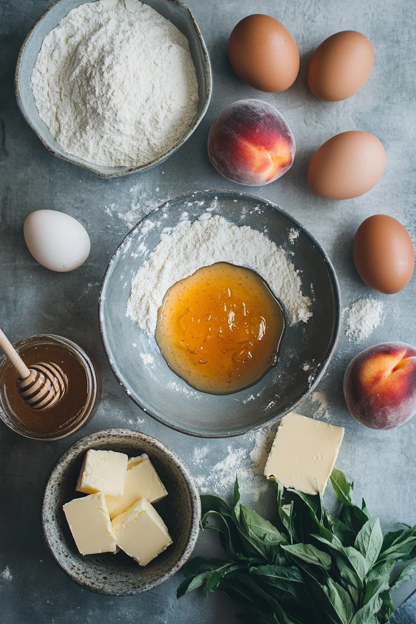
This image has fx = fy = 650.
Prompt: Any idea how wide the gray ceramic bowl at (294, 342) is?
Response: 0.185 m

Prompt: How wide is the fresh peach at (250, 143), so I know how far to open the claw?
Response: 0.066 m

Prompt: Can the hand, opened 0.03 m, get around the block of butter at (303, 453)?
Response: no

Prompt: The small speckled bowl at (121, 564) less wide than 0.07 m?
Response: no

